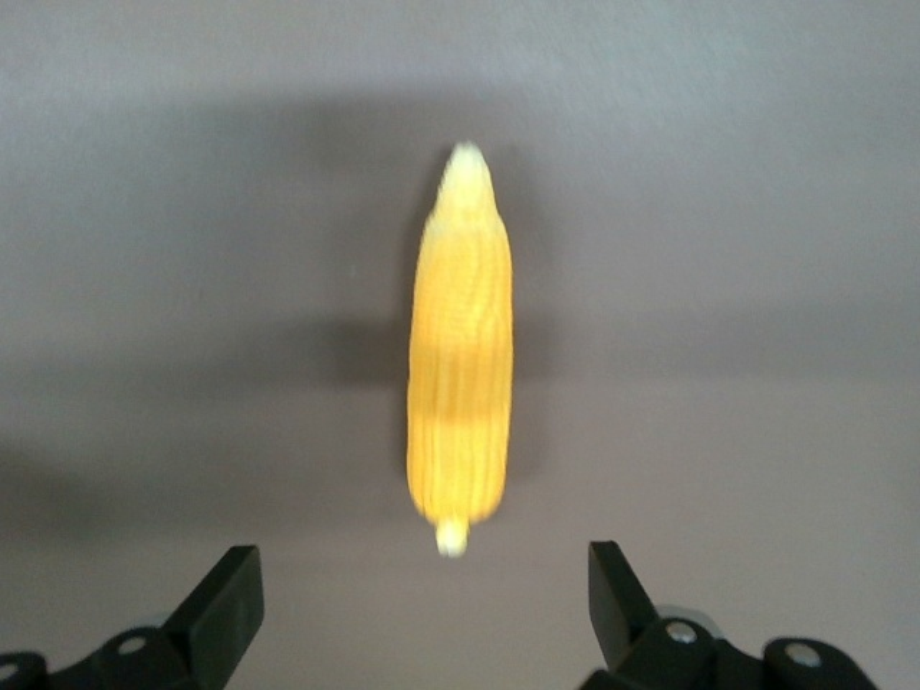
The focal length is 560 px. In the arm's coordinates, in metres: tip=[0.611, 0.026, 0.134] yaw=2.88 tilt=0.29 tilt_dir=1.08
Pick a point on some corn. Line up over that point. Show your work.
Corn: pixel (460, 374)
Going straight down, the gripper lands at: (451, 395)
Offset right in the image ≈ 0.004 m
Offset up in the image ≈ 0.011 m
Image right, in the arm's axes = (cos(yaw), sin(yaw)) = (cos(2.88), sin(2.88)) = (-0.966, 0.259)
Image up, in the arm's axes = (-sin(yaw), cos(yaw)) = (-0.259, -0.966)
Move = offset right × image right + offset up × image up = 0.004 × (-0.966, 0.259) + 0.011 × (-0.259, -0.966) = (-0.007, -0.010) m
Target = tip + move = (0.611, 0.026) + (-0.007, -0.010) = (0.604, 0.016) m
Length of the move = √((-0.007)² + (-0.010)²) = 0.012 m
Lined up before the move (within 0.02 m)? 0.012 < 0.02, so yes
